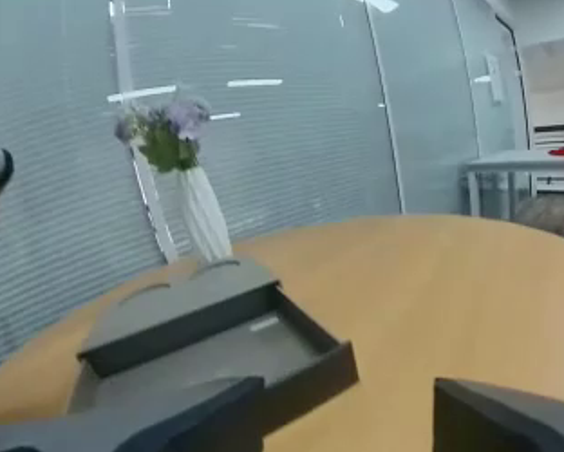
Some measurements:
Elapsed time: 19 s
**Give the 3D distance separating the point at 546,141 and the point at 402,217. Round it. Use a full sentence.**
The point at 546,141 and the point at 402,217 sit about 4.42 m from each other.

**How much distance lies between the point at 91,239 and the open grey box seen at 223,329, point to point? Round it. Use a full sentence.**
A string stretched from the point at 91,239 to the open grey box seen at 223,329 would measure 0.63 m.

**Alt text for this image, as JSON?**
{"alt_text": "An open grey box and a white vase of purple flowers on a round wooden table beside a glass wall"}

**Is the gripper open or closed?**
The gripper is open.

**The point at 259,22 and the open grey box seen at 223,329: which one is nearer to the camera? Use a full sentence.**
Of the point at 259,22 and the open grey box seen at 223,329, the lower depth value goes to the open grey box seen at 223,329.

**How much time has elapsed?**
19 seconds

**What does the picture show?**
A gripper's view of a round wood-coloured table holding an open grey box and a white vase of flowers, with glass partitions behind.

